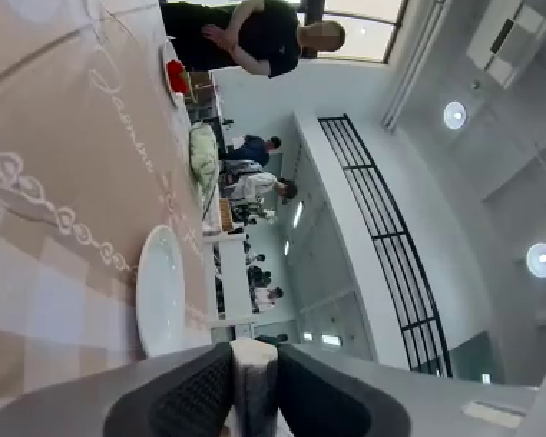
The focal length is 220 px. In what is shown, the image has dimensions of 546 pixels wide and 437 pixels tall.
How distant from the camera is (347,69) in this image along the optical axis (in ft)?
12.315

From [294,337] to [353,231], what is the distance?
3.002 m

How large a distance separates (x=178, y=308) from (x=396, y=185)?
4.501m

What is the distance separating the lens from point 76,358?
0.083 metres

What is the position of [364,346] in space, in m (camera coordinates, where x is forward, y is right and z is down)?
(2.913, 1.462, 1.960)

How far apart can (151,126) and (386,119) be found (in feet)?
18.952

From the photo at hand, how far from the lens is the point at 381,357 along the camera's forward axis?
2491 millimetres

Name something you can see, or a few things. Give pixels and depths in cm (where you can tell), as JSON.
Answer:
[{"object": "person", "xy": [247, 35]}, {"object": "white plate", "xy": [161, 295], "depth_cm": 21.9}]

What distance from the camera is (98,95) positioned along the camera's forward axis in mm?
151

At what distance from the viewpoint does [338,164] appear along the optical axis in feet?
13.325

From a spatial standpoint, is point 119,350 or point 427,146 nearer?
point 119,350

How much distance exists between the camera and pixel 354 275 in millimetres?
3076

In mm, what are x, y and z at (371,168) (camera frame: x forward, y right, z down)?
(4136, 1967, -1022)

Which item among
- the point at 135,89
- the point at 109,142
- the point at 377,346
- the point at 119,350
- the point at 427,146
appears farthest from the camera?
the point at 427,146

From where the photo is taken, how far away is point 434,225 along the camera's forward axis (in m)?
3.516

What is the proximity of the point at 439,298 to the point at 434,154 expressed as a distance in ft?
9.960

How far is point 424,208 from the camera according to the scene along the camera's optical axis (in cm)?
368.4

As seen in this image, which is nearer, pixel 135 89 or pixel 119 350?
pixel 119 350
